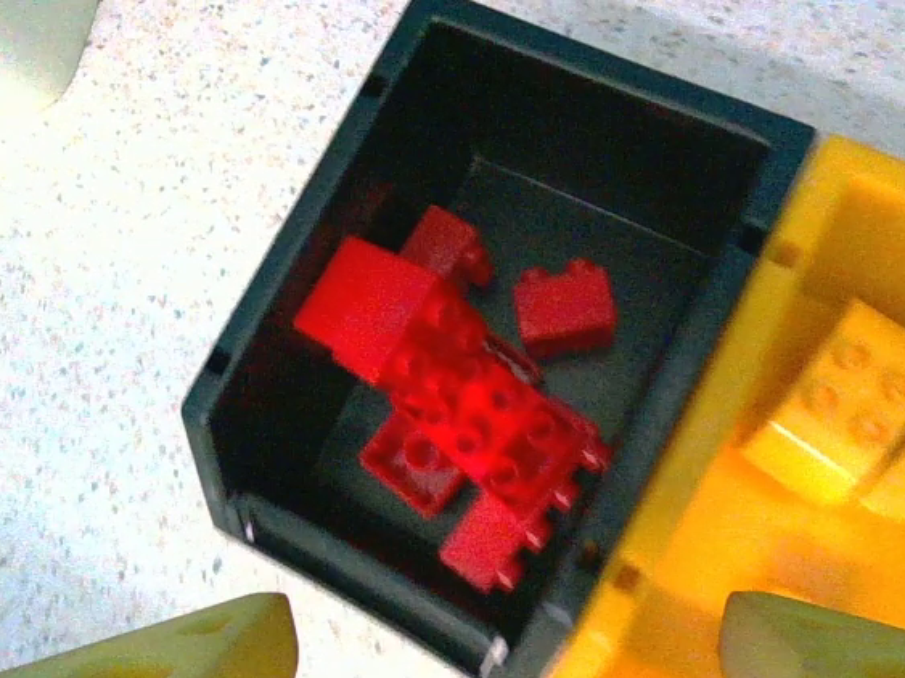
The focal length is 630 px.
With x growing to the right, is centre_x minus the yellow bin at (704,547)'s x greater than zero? no
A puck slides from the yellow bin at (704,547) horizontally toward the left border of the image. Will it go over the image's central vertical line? yes
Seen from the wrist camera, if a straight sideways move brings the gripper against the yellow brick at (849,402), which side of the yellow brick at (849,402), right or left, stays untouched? right
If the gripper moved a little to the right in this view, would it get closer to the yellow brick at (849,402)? yes
